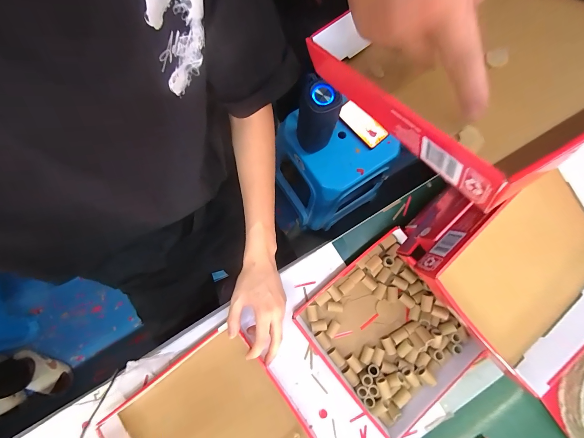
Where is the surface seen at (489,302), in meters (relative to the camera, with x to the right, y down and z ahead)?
(0.348, 0.146, 0.469)

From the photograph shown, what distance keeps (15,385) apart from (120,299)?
45.7 centimetres

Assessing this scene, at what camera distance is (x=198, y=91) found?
1.056 feet

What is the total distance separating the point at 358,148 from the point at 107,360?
1.340 meters

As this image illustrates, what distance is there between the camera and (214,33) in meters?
0.277

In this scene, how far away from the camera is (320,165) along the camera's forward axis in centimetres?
79.8

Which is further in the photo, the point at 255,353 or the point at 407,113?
the point at 255,353

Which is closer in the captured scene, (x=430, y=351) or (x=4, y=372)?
(x=430, y=351)

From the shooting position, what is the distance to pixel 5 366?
1087 mm

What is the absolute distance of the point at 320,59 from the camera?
0.271m

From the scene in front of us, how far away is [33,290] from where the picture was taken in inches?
46.39

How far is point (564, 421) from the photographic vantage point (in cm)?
43.4

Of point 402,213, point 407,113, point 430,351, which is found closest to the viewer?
point 407,113

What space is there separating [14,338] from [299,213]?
1.317 meters

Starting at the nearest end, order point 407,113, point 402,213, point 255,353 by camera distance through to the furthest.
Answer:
point 407,113 → point 255,353 → point 402,213

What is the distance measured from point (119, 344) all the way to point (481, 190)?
1471mm

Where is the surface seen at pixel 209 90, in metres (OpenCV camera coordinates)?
(-0.103, -0.160, 0.330)

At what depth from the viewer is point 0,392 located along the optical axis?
1022mm

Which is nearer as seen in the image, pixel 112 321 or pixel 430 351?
pixel 430 351

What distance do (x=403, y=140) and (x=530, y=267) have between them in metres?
0.384

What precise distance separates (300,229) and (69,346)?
3.739 ft

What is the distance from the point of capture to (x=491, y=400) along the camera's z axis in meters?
0.468

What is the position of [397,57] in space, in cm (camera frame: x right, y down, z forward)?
(8.6, -13.1, 21.6)
